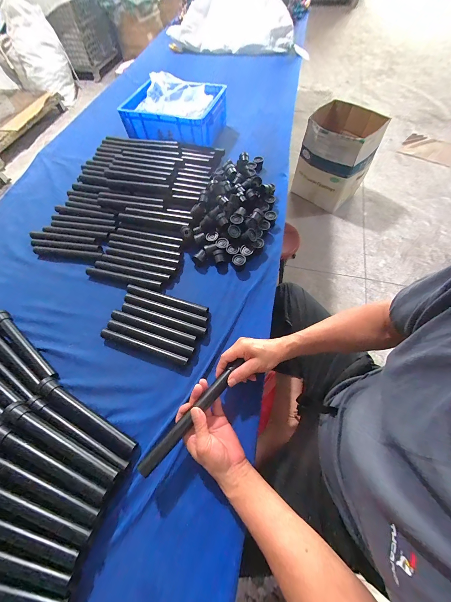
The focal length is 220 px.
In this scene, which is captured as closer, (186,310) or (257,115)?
(186,310)

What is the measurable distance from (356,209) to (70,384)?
1733 mm

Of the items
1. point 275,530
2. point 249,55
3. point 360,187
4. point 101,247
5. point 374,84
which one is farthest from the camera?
point 374,84

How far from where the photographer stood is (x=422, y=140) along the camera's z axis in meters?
1.840

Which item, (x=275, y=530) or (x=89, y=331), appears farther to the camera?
(x=89, y=331)

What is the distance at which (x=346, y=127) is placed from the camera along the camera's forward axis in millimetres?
1183

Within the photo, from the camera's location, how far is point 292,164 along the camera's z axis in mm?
1546

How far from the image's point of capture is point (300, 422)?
1.790 ft

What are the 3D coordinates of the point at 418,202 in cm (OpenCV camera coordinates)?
(128.8, -65.5, 148.6)

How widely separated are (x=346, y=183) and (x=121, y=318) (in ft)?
5.009

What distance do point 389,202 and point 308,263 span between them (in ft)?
2.397

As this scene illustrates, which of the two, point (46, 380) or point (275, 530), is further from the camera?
point (46, 380)

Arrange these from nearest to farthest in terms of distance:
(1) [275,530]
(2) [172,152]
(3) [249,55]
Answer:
(1) [275,530] < (2) [172,152] < (3) [249,55]

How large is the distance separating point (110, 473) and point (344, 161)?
1597 millimetres

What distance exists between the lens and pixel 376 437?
296 mm

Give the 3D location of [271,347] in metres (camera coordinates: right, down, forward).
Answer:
(0.088, 0.089, 0.425)

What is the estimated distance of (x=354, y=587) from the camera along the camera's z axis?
270mm

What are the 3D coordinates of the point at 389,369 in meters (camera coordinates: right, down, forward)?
(0.239, 0.100, 0.324)

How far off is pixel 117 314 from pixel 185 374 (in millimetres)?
224

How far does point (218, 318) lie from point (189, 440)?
251mm

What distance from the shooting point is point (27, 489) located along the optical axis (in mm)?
364

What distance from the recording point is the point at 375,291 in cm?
125.3

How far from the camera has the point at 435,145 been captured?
1.784m
